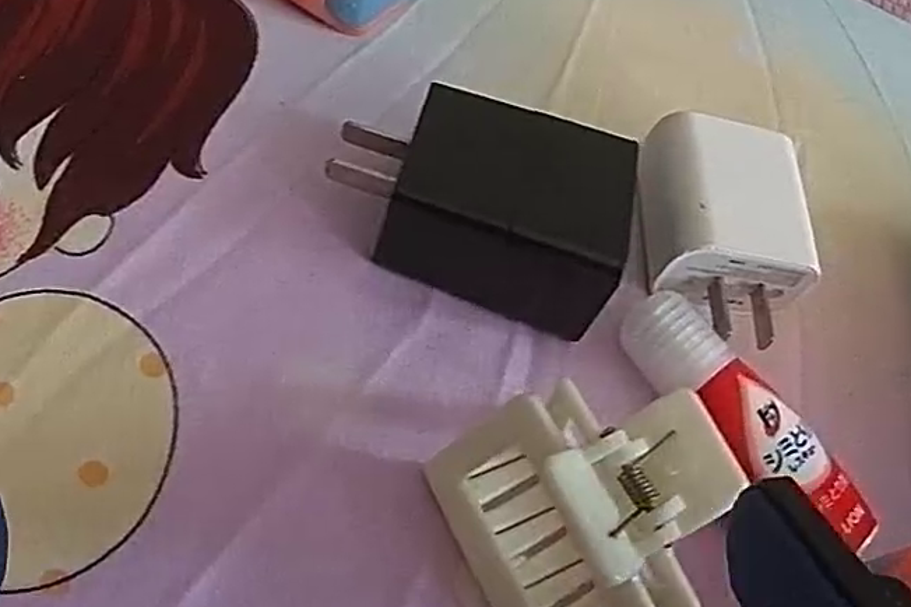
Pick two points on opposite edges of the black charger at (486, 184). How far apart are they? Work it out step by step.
Actual size ≈ 4.4 cm
Edge pixels: (450, 293), (513, 106)
Apparent size = √((513 − 450)² + (293 − 106)²) = 197 px
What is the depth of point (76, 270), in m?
0.18
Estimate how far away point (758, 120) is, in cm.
24.1
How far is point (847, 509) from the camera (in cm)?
15.7
